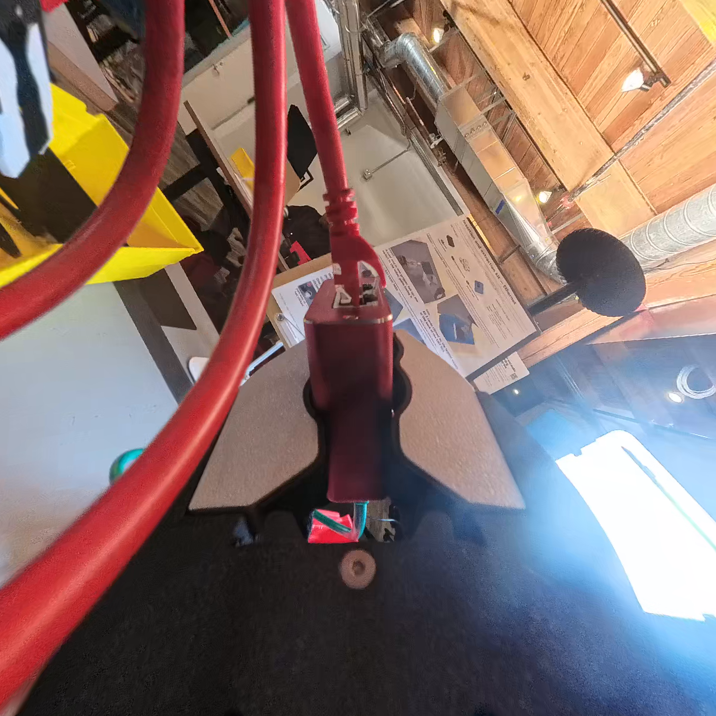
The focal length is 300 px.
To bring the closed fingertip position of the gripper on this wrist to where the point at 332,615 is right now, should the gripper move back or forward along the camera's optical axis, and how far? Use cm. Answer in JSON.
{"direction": "back", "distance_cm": 10.0}

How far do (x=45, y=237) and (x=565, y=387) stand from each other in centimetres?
497.0

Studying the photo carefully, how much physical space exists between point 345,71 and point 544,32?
2940mm

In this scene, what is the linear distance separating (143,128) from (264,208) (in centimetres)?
2.7

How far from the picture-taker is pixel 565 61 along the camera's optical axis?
249.9 cm

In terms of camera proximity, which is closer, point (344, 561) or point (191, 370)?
point (344, 561)

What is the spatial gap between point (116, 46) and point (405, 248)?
3626 mm

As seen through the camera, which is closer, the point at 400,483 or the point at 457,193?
the point at 400,483

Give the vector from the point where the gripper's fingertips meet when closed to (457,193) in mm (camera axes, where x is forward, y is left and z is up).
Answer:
(4219, -1449, 2378)

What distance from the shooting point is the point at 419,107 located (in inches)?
148.58

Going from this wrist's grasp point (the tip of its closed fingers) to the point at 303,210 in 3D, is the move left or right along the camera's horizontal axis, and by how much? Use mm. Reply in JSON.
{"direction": "left", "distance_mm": 448}

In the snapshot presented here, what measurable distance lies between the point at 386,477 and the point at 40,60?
393mm

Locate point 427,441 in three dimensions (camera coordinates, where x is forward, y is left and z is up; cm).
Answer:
(7.7, -1.8, -2.1)

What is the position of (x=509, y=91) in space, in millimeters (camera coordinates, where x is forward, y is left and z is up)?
(2698, -1362, 2390)

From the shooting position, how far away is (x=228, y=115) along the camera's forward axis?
14.613ft

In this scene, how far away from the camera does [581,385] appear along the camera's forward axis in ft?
12.988

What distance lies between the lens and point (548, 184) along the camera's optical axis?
11.084 feet

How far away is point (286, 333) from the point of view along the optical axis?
46.2 cm

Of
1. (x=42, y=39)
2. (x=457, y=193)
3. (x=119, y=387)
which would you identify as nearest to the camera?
(x=42, y=39)

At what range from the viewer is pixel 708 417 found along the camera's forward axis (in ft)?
8.975

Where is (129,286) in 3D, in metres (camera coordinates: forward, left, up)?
(0.443, 0.338, 0.105)

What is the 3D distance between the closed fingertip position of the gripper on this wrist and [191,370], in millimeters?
410

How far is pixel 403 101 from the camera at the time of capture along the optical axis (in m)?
3.755

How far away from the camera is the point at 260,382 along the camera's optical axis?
97 mm

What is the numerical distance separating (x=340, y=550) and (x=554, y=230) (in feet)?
12.350

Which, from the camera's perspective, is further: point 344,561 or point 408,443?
point 408,443

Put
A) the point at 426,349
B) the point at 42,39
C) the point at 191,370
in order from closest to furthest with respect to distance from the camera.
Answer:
the point at 426,349
the point at 42,39
the point at 191,370
